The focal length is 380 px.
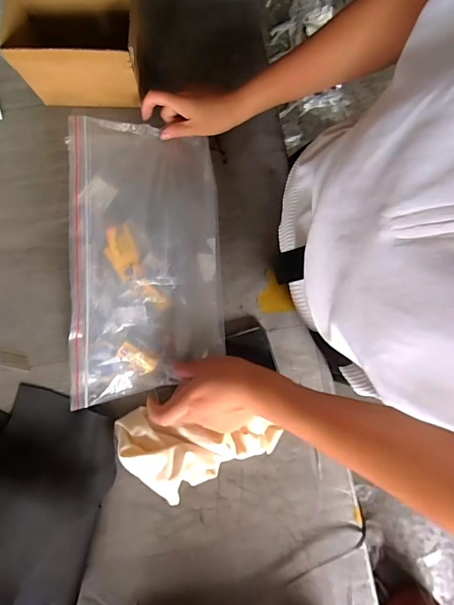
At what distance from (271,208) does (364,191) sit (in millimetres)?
283

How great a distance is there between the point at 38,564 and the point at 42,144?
0.501m

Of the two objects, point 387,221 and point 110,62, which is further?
point 110,62

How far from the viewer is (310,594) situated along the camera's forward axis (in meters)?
0.574

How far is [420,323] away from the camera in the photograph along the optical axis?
24.3 centimetres

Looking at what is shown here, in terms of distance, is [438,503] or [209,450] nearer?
[438,503]

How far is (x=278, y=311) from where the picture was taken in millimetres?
548

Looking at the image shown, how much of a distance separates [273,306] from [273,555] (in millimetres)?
290

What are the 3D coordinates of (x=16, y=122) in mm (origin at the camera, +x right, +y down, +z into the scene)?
(-305, -259, 474)

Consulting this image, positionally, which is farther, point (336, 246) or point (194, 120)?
point (194, 120)

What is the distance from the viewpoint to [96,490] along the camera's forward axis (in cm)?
50.6

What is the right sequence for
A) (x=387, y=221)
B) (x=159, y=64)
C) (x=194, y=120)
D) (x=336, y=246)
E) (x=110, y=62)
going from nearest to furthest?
(x=387, y=221) < (x=336, y=246) < (x=110, y=62) < (x=194, y=120) < (x=159, y=64)

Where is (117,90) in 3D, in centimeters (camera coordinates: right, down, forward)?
(-14.5, -28.1, 44.2)

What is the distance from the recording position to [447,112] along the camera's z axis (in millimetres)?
202

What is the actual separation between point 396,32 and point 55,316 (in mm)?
514

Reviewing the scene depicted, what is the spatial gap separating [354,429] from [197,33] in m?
0.504

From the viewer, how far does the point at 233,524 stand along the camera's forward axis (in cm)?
55.6

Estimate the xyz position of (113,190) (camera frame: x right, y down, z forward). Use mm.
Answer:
(-159, -159, 495)

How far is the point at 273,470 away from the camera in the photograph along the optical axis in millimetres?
563

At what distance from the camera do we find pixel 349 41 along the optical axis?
35.0cm

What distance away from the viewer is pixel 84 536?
506 mm

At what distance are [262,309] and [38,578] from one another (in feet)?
1.286

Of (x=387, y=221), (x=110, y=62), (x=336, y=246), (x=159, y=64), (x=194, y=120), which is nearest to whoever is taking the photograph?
(x=387, y=221)
